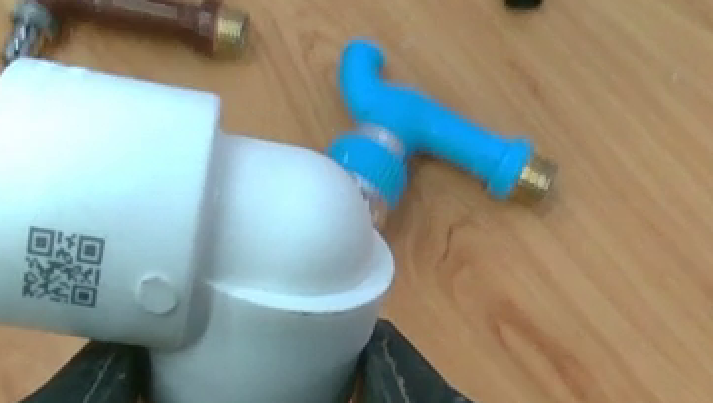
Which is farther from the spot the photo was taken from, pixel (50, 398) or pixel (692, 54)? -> Pixel (692, 54) is farther.
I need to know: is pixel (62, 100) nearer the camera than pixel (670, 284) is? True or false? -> True.
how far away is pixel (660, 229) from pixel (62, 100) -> Straight line: 33.1 centimeters.
